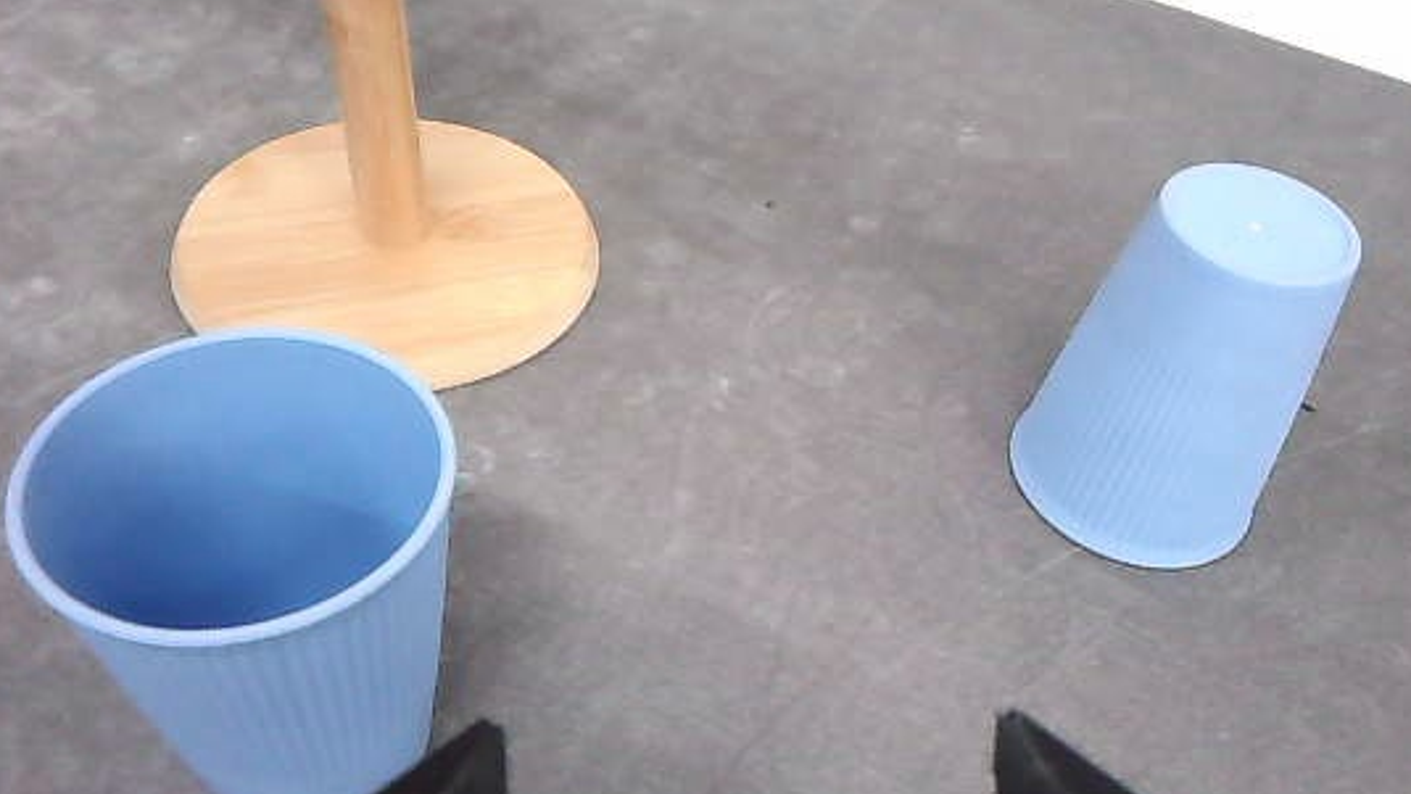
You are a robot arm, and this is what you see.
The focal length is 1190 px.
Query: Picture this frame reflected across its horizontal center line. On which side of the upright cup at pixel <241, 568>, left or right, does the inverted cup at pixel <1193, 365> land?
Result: right
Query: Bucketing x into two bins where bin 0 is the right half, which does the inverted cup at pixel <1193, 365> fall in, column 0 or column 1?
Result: column 0
